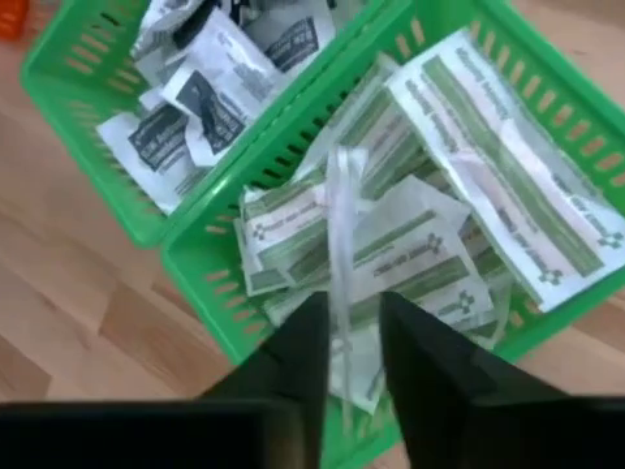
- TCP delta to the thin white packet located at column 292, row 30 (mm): 21 to the left, 73 up, 94 forward
